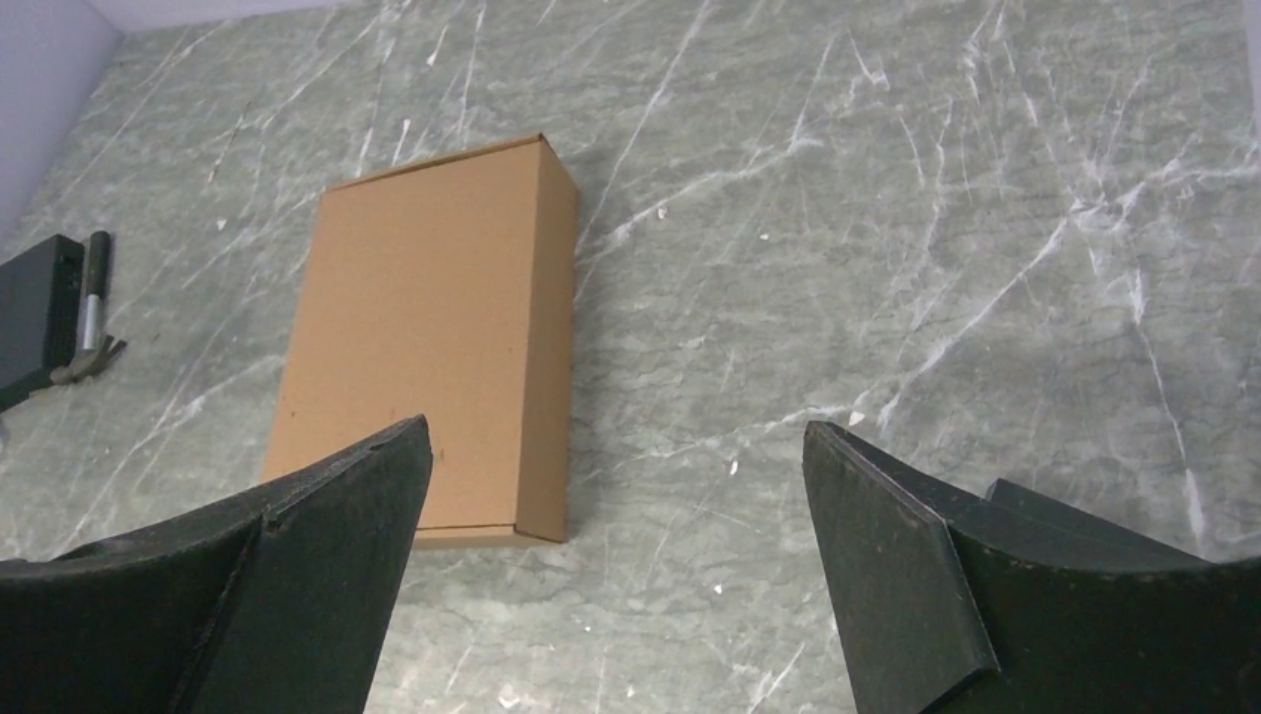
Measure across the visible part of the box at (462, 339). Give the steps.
Real size ≈ 19.2 cm
Endpoints: (292, 333), (570, 343)
Apparent size = sqrt((570 - 292)^2 + (343 - 333)^2) = 278 px
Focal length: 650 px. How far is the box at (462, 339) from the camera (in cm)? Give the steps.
Depth = focal length * real size / apparent size = 650 * 19.2 / 278 = 44.9 cm
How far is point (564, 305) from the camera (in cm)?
43.4
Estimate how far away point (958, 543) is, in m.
0.077
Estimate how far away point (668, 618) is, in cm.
35.9
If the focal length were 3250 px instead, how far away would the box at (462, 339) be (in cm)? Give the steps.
Depth = focal length * real size / apparent size = 3250 * 19.2 / 278 = 224.5 cm
